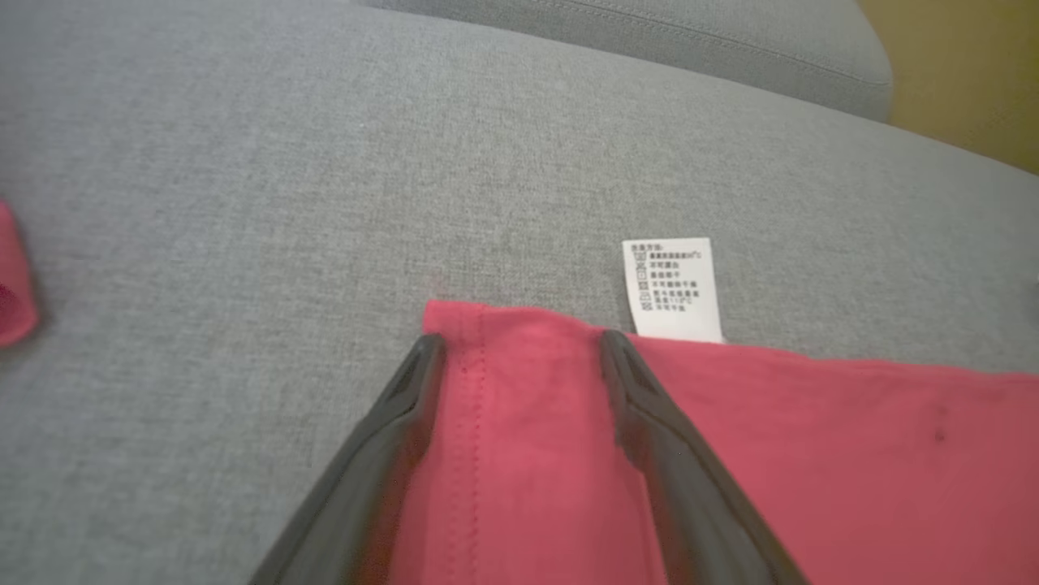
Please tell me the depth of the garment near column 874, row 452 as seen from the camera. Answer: Approx. 10.6 cm.
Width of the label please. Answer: Approx. 2.5 cm.
